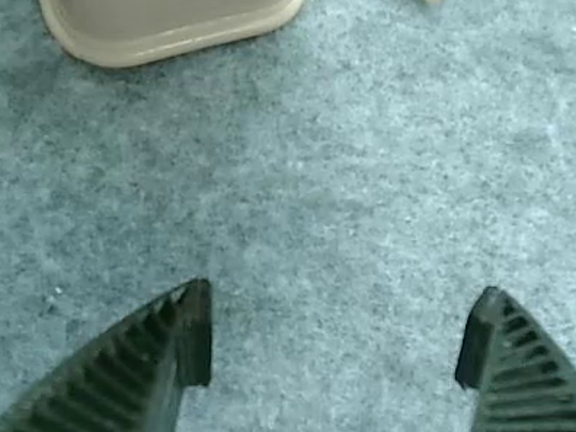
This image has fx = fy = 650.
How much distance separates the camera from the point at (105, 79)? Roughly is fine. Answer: Approximately 17 centimeters.
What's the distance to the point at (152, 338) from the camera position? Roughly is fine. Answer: Approximately 11 centimeters.
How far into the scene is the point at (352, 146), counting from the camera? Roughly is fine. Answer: Approximately 18 centimeters.
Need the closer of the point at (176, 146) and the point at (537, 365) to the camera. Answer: The point at (537, 365).
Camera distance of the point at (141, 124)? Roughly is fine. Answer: Approximately 17 centimeters.
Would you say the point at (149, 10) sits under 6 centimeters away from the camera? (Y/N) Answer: N.
